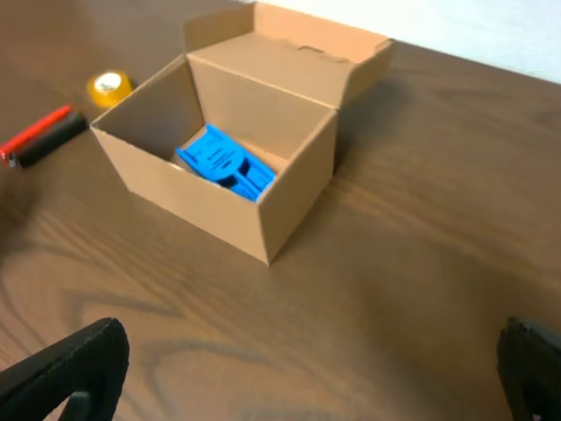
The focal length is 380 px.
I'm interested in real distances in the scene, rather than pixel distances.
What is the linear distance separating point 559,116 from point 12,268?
66.9 centimetres

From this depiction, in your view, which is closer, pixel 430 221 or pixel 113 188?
pixel 430 221

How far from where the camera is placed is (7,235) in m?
0.416

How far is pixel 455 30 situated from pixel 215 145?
1.332 ft

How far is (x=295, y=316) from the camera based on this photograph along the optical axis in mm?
344

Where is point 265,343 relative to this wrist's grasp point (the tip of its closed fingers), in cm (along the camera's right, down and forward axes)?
(-1.9, 8.1, 23.7)

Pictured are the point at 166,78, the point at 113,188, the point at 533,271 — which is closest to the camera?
the point at 533,271

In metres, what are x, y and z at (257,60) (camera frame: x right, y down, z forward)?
(-0.025, -0.170, 0.432)

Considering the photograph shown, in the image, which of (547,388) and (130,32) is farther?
(130,32)

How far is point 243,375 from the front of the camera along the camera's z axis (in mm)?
317

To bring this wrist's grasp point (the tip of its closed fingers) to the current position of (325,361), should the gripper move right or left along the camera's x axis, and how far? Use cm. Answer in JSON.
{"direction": "right", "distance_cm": 3.1}

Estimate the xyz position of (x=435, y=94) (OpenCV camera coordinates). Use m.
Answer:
(0.218, -0.164, 0.516)

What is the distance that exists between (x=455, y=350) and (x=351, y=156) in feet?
0.794

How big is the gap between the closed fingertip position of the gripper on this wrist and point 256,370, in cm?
24.7

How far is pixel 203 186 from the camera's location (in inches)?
12.57

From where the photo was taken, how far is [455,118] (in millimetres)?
485

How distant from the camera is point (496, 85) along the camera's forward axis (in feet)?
1.706

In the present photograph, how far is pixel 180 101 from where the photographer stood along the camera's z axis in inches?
17.49

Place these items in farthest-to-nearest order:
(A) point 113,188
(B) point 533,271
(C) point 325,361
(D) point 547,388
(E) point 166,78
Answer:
(A) point 113,188 → (E) point 166,78 → (B) point 533,271 → (C) point 325,361 → (D) point 547,388

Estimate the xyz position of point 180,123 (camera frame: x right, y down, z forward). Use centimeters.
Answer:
(-11.8, -10.4, 46.0)

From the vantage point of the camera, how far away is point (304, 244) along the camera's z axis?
38.7 cm

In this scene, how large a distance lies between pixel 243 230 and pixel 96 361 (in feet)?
0.854

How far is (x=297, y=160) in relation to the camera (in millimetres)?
325

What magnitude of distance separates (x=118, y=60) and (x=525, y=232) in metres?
0.608

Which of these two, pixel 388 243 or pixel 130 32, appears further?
pixel 130 32

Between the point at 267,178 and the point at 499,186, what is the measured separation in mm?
265

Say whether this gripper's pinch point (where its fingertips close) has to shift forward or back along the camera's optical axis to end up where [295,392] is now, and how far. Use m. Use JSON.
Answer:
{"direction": "forward", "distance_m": 0.212}
